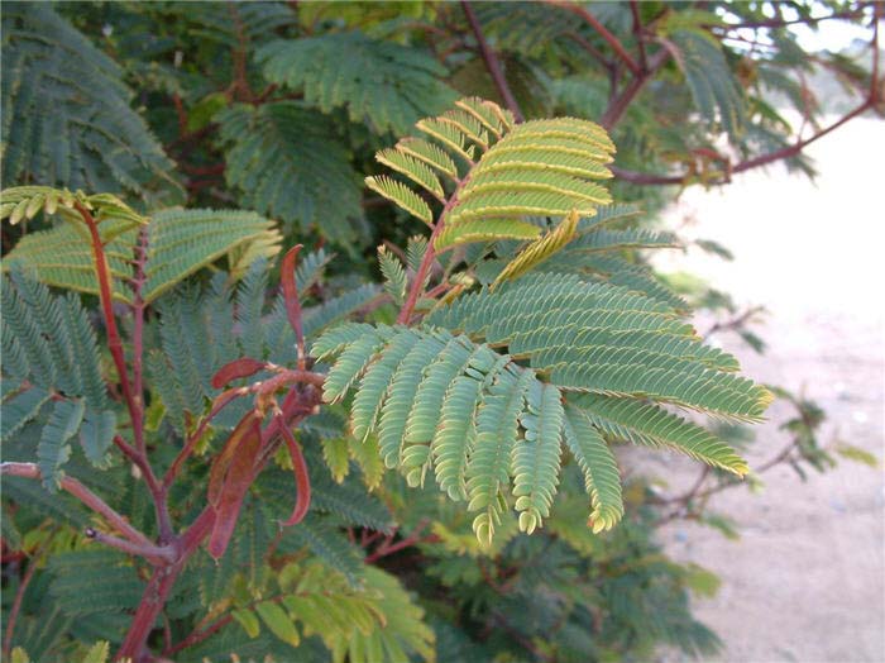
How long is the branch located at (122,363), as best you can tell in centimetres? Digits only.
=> 13
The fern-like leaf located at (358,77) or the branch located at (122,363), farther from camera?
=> fern-like leaf
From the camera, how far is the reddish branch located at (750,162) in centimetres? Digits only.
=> 76
